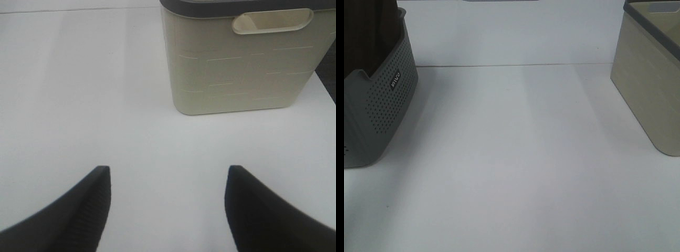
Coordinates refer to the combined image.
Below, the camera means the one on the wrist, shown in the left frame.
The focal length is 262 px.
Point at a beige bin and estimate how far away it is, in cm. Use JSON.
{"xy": [236, 68], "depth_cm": 37.4}
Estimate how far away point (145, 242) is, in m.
0.340
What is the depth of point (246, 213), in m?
0.096
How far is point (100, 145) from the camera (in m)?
0.430
